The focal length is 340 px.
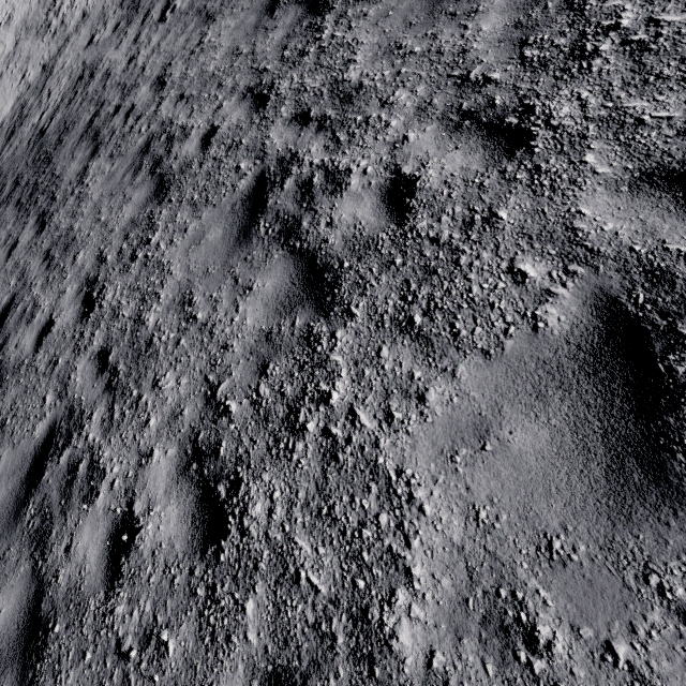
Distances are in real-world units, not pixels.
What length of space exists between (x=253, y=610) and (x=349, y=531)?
2.88 feet

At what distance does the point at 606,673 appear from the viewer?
5.15 ft

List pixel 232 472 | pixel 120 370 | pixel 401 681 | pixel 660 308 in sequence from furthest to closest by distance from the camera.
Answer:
pixel 120 370 → pixel 232 472 → pixel 660 308 → pixel 401 681

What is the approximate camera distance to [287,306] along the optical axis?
3365 mm

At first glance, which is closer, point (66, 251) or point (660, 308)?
point (660, 308)

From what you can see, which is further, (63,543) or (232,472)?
(63,543)

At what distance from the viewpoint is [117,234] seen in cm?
573

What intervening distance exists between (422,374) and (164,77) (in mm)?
9507

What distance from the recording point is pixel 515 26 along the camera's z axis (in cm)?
358

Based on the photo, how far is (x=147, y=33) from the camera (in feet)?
32.7

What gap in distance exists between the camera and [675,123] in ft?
8.04

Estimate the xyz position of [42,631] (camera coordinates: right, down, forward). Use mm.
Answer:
(-2678, 2573, 3055)

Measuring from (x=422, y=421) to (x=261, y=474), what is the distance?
137 cm

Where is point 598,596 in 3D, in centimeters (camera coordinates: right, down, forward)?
(125, 124, 168)

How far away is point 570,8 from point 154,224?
5657 millimetres

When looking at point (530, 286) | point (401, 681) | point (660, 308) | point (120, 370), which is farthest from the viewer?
point (120, 370)

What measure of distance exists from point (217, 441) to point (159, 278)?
2.68m

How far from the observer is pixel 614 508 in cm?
178

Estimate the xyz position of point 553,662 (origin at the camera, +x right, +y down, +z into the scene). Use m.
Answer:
(1.01, 1.54, 1.65)

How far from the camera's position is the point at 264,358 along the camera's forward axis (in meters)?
3.23

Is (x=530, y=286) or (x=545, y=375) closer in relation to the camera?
(x=545, y=375)

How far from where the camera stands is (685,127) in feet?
7.91

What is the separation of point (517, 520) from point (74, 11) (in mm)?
23220
